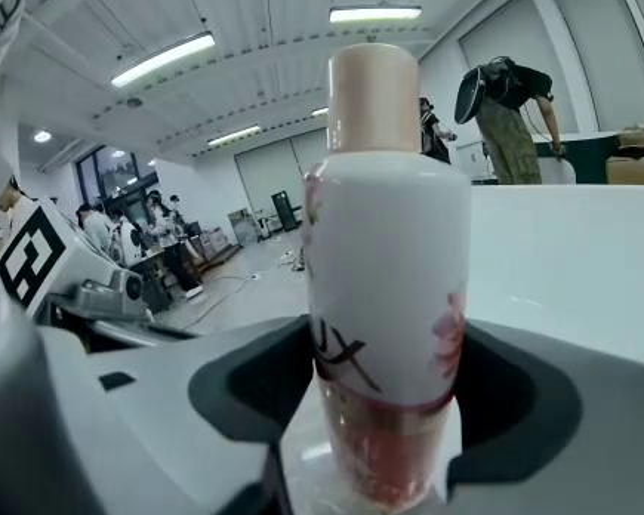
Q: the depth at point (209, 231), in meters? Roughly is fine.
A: 6.7
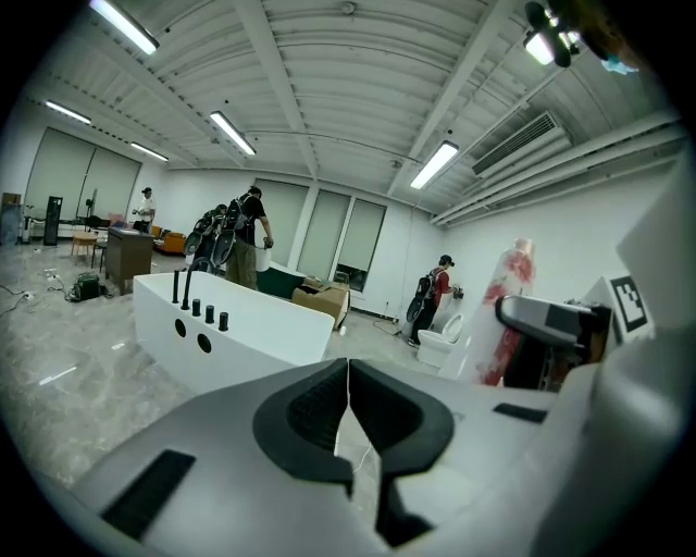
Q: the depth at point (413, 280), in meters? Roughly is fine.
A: 3.9
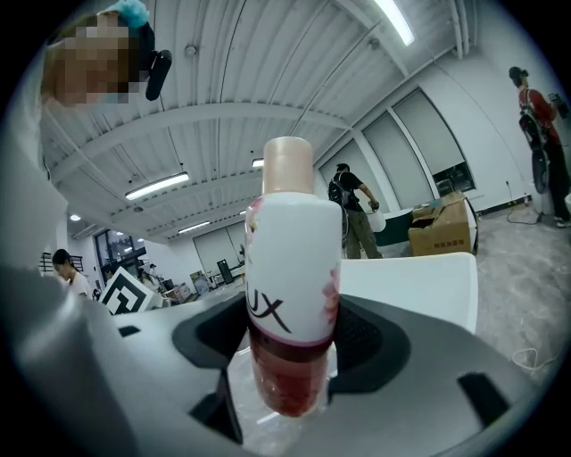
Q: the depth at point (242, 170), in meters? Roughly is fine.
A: 3.3
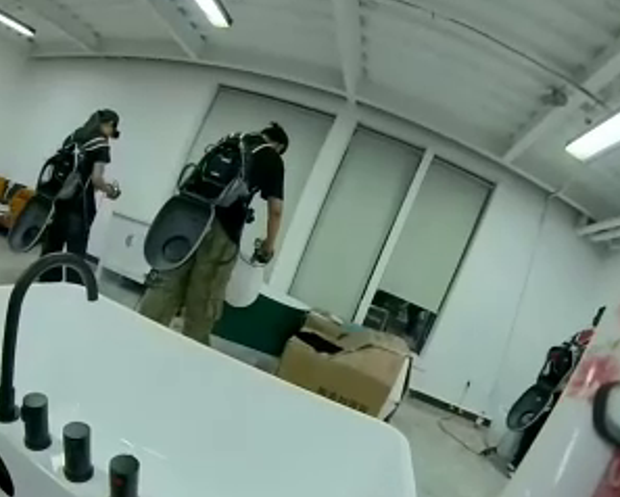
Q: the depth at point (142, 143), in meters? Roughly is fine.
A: 4.3
